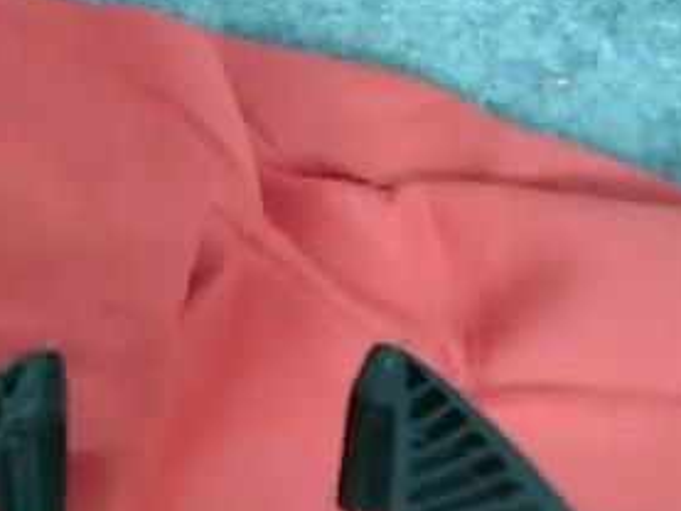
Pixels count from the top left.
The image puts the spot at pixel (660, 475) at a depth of 194 millimeters.
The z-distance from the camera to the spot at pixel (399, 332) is 194 millimeters.
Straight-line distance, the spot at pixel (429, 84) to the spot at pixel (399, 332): 44 millimeters.
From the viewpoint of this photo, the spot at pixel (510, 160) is 198 millimeters away.
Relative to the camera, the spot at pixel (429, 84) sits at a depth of 198 millimeters.
